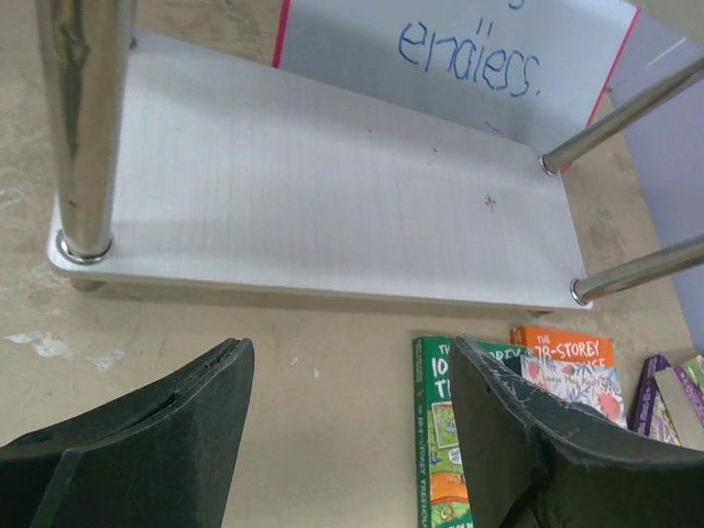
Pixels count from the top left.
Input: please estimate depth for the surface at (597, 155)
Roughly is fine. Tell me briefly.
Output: Around 745 mm.
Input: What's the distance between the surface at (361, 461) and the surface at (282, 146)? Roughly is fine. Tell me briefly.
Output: About 269 mm apart.
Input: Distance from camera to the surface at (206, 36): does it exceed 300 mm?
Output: Yep
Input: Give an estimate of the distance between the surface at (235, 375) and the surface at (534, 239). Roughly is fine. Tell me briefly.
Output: approx 433 mm
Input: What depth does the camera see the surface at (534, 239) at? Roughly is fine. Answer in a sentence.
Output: It's about 495 mm away.
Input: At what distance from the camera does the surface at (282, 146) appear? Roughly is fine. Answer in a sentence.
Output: The depth is 388 mm.
